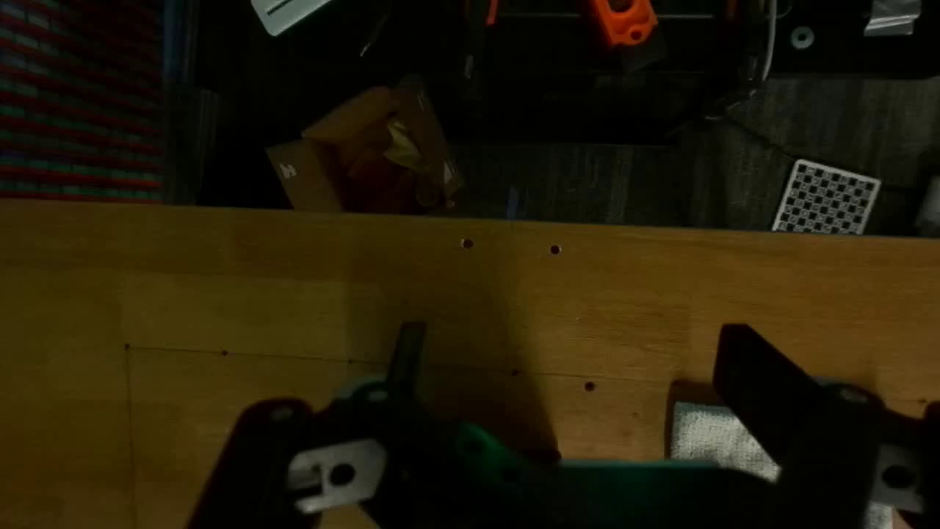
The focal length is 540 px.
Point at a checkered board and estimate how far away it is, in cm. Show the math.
Pixel: (827, 199)
Edge pixels: (783, 193), (869, 217)
Span in the image = √((869 - 783)² + (217 - 193)²) = 89 px
True span ≈ 20.7 cm
Distance from the camera = focal length · true span / span in the image = 540 · 20.7 / 89 = 125.6 cm
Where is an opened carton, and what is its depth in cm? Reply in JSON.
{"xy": [312, 176], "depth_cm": 118.8}
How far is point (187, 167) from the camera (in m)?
1.471
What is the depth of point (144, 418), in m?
0.553
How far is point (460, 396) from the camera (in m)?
0.514
